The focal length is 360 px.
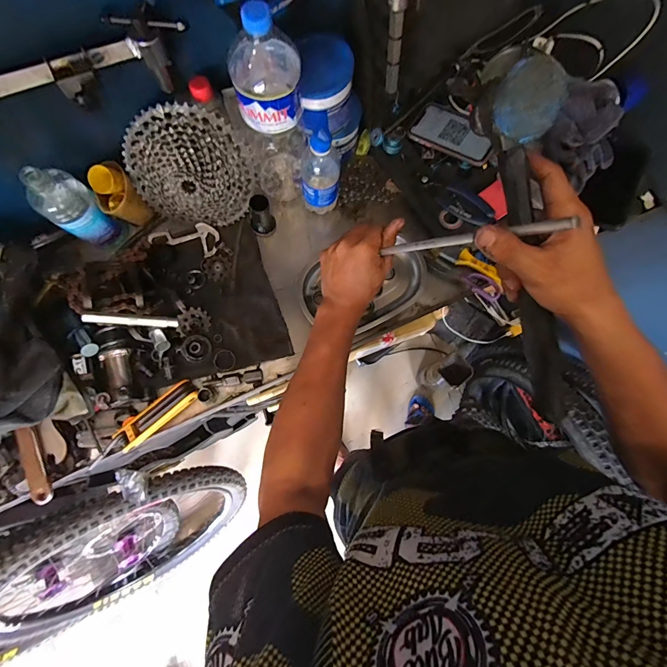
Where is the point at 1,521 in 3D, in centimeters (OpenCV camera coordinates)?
(-84.4, 47.9, 90.7)

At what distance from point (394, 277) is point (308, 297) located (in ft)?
0.510

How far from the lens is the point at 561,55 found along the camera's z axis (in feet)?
2.182

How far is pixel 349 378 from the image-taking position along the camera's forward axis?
1.397 m

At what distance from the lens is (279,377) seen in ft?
1.956

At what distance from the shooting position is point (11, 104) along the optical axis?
0.457 meters

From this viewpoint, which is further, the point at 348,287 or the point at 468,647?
the point at 348,287

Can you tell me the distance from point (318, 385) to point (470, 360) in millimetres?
865

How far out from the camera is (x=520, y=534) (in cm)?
25.8

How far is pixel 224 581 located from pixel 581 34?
3.004 feet

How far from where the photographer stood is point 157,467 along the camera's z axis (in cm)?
83.7

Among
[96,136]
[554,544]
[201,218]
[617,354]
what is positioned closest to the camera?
[554,544]

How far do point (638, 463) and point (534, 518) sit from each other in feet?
0.608

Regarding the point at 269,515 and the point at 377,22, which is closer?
the point at 269,515

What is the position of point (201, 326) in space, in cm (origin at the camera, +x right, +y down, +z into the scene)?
(-21.8, -1.1, 59.0)

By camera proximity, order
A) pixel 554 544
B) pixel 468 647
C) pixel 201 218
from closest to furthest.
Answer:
pixel 468 647 < pixel 554 544 < pixel 201 218

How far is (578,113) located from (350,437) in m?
1.152

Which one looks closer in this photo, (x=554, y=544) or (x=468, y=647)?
(x=468, y=647)

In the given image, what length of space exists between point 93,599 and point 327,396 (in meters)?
1.267

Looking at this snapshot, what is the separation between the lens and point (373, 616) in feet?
0.703

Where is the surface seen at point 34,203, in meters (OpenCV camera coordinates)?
(-0.427, -0.185, 0.510)

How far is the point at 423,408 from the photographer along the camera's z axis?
4.485 ft

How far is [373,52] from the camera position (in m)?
0.555
